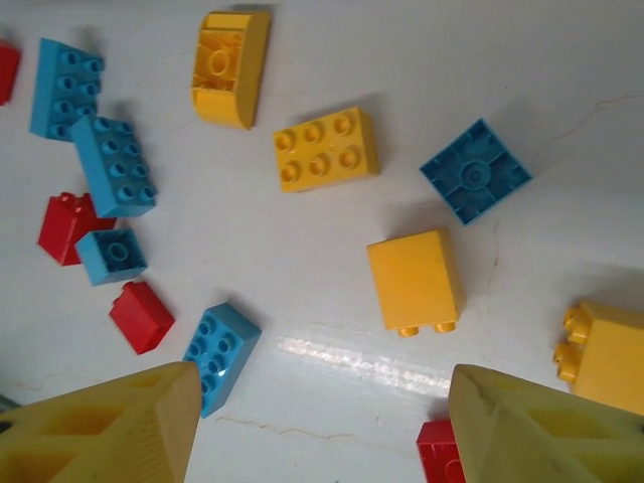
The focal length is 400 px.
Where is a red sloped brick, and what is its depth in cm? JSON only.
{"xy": [139, 317], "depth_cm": 26.3}
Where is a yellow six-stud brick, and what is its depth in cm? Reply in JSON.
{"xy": [327, 150], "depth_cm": 19.1}
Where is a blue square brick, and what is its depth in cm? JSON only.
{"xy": [475, 169], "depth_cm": 16.9}
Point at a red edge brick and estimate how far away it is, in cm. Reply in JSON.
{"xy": [440, 449], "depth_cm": 17.6}
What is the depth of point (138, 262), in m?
0.27
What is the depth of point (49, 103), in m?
0.26
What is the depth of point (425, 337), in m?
0.20
